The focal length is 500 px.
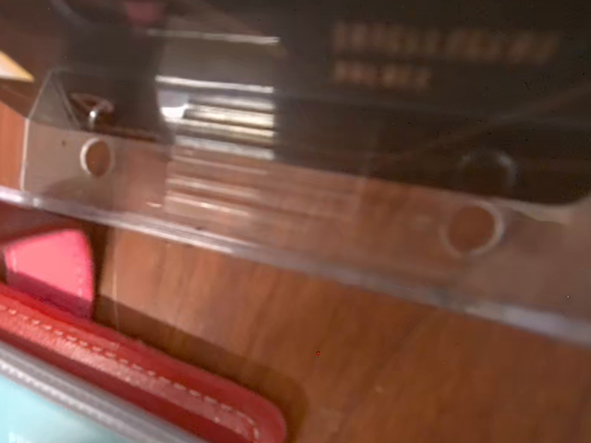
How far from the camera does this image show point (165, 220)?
0.298ft

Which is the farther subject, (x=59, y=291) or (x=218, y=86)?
(x=59, y=291)

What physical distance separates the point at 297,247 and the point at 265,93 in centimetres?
3.3

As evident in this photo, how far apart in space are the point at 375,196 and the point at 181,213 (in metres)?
0.031

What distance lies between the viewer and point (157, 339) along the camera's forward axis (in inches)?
3.67

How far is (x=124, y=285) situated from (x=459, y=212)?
5.6 cm

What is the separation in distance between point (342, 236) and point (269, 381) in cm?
2.7

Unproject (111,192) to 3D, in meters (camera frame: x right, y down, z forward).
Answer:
(-0.034, -0.006, 0.092)

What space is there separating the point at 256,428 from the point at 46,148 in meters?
0.064

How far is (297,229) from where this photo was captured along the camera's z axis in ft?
0.287

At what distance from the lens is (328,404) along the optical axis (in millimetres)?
89

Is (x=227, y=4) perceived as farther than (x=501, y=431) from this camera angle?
No

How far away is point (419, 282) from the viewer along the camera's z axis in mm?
85

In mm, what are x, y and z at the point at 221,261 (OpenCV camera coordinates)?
(-13, 6, 90)

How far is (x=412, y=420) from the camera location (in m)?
0.087

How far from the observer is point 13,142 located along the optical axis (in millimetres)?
94

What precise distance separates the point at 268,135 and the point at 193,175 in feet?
0.069

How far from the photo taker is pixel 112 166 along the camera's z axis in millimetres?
91

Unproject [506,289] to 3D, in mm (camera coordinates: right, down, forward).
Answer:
(27, 9, 84)

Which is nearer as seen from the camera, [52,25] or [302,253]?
[52,25]

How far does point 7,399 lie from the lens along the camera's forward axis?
3.62 inches
